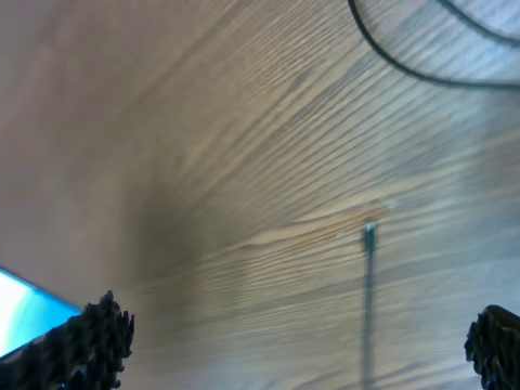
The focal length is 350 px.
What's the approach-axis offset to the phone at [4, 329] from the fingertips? About 0.088 m along the axis.
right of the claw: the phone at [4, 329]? No.
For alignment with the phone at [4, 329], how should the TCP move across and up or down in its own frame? Go 0.189 m to the left and 0.095 m down.
